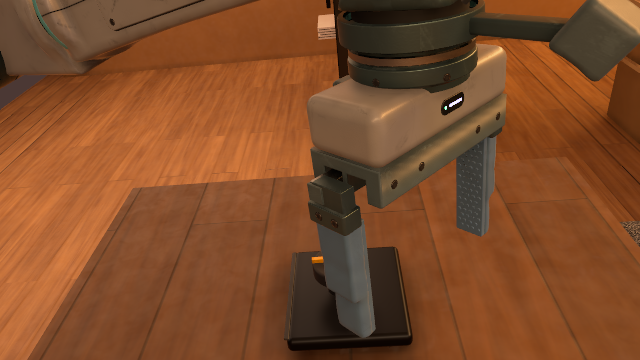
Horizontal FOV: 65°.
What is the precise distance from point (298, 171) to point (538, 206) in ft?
5.79

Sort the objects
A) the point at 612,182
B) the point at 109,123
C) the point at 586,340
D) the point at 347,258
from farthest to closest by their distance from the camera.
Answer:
the point at 109,123, the point at 612,182, the point at 586,340, the point at 347,258

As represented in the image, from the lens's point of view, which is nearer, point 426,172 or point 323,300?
point 426,172

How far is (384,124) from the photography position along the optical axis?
216mm

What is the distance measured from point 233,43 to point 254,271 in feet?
11.71

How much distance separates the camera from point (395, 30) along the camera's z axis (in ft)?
0.71

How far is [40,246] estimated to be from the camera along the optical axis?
2224 mm

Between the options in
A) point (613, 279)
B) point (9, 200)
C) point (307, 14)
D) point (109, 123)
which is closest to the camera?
point (613, 279)

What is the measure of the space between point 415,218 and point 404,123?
0.67 m

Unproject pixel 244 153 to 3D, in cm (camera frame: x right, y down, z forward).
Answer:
(-41.5, -14.6, 278.7)

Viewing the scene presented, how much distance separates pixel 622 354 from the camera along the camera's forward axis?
607 millimetres

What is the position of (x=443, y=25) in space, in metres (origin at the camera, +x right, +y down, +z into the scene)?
(0.052, -0.065, 0.214)

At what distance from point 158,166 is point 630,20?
275.7 cm

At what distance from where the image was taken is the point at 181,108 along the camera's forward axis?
3433 millimetres

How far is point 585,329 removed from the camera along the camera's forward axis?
2.110 ft

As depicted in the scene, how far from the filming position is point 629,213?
6.657 feet

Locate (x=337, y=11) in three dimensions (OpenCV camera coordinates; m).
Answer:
(0.080, -0.768, 2.308)

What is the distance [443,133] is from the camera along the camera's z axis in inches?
9.90

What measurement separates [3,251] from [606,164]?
9.006ft

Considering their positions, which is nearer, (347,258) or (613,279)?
(347,258)

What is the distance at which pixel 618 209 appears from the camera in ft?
6.75

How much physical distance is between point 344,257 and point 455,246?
594 mm

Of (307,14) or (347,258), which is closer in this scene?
(347,258)
